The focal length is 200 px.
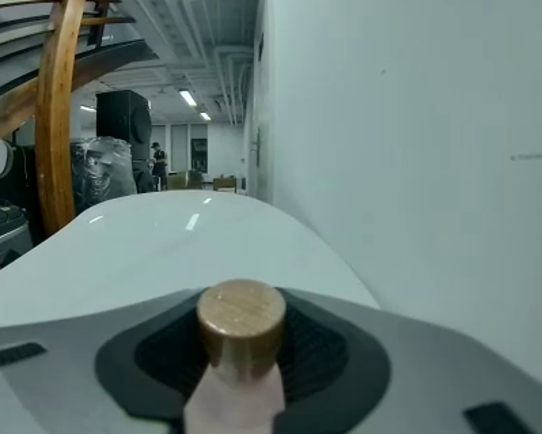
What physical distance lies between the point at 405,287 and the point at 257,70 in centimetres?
162.1

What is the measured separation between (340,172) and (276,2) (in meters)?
0.772

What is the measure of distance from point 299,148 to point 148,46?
7.411 ft

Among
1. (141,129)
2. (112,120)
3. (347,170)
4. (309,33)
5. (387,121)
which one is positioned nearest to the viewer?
(387,121)

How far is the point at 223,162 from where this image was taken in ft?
12.026

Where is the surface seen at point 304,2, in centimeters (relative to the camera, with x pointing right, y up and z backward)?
(9.3, 46.3, -30.7)

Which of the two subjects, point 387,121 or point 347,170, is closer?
point 387,121

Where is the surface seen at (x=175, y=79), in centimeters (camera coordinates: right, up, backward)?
(-138.2, 202.4, -240.3)

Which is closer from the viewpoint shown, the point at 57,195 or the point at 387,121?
the point at 387,121

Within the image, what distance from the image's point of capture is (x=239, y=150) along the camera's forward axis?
3.686m

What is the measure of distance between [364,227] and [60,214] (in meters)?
1.174

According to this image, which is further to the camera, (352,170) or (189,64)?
(189,64)

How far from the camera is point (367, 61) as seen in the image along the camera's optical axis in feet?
0.613

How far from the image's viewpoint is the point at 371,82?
18.9cm

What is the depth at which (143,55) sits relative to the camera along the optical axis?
4.510 ft

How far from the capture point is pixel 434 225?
0.140m

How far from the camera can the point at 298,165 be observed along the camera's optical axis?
492 millimetres

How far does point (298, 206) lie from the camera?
1.682 feet

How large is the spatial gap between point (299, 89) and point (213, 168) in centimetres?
347.3

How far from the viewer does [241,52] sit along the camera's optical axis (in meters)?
1.664

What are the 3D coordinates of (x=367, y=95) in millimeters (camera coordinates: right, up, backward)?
(115, 134, -202)

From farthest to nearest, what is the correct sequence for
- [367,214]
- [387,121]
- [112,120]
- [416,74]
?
[112,120] → [367,214] → [387,121] → [416,74]

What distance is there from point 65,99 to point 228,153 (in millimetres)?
3146
